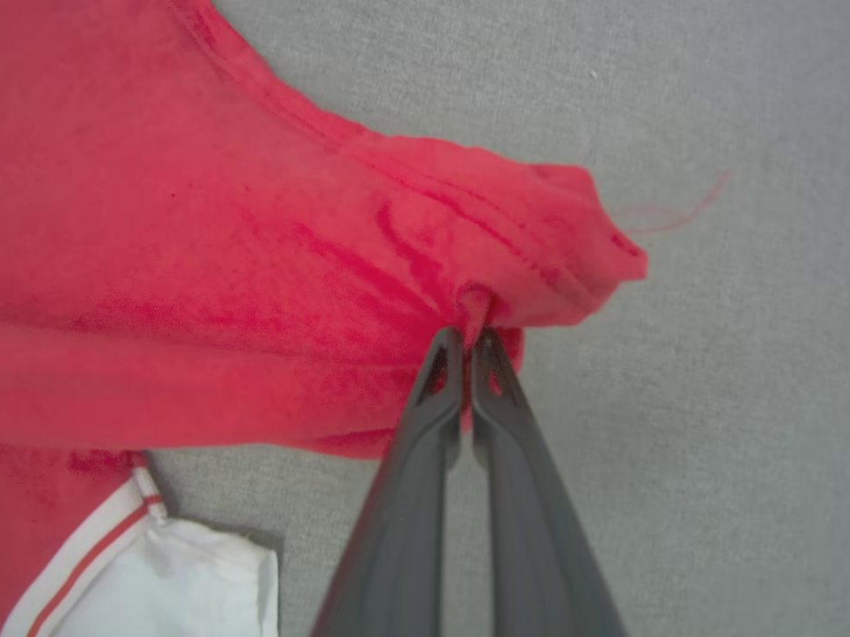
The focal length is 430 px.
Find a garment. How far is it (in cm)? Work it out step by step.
Position in the image: (194, 257)
Edges: (262, 441), (273, 76)
Size in pixels = sqrt((273 - 262)**2 + (441 - 76)**2) = 365 px
Actual size ~ 14.7 cm
Depth = focal length * actual size / size in pixels = 430 * 14.7 / 365 = 17.3 cm
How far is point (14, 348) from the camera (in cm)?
15.2
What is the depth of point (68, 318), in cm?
16.2
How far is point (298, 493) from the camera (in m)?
0.170
